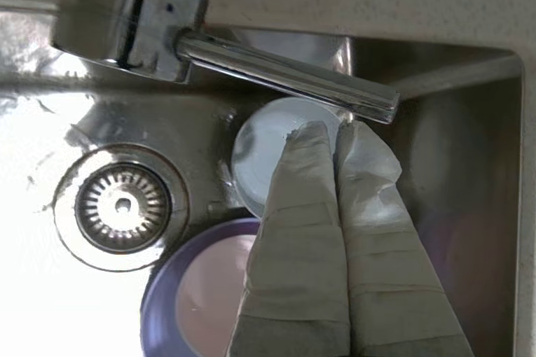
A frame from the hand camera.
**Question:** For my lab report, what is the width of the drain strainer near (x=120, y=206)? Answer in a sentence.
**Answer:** The drain strainer near (x=120, y=206) measures 11.6 cm across.

